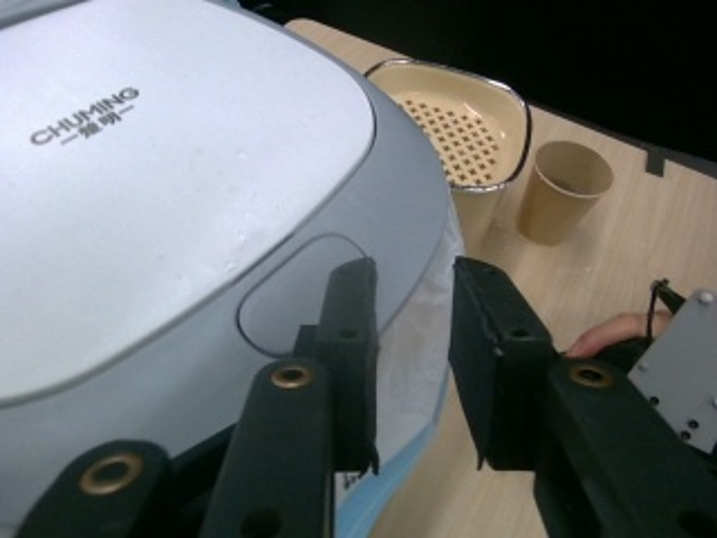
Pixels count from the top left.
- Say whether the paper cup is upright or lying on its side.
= Upright
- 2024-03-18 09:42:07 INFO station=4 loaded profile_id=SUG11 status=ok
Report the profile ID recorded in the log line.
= The profile ID is SUG11.
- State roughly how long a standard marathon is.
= About 42.2 kilometres
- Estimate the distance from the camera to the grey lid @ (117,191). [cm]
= 14.5
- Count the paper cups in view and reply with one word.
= One
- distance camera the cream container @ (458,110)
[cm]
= 42.2
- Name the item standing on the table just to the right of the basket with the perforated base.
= A brown paper cup
